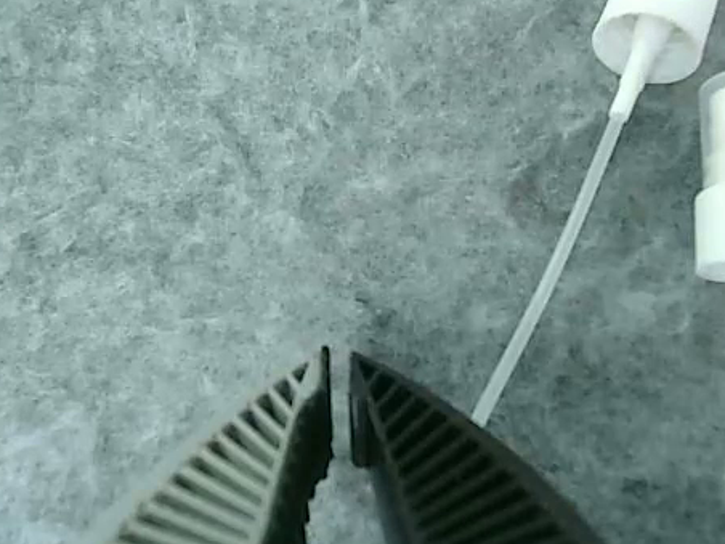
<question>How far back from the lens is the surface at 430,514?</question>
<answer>That's 9.2 centimetres.</answer>
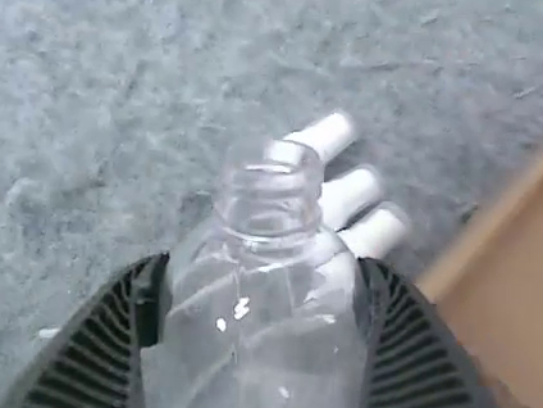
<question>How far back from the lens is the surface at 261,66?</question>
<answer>That's 27.4 centimetres.</answer>
